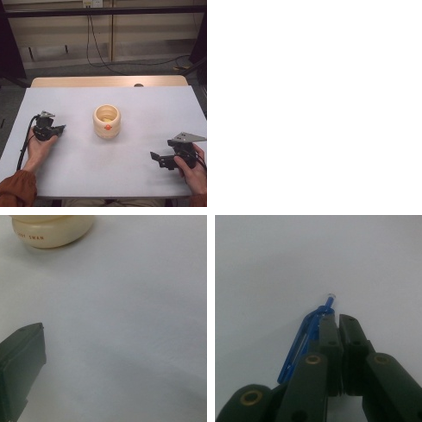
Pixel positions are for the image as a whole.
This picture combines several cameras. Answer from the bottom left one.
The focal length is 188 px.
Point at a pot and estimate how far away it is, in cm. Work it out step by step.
Position in the image: (52, 231)
Endpoints: (15, 231), (86, 231)
Apparent size = 86 - 15 = 71 px
Physical size ≈ 8.1 cm
Depth = focal length × physical size / apparent size = 188 × 8.1 / 71 = 21.4 cm
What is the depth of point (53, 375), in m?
0.13
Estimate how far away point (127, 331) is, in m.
0.15
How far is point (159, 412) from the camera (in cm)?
11.2
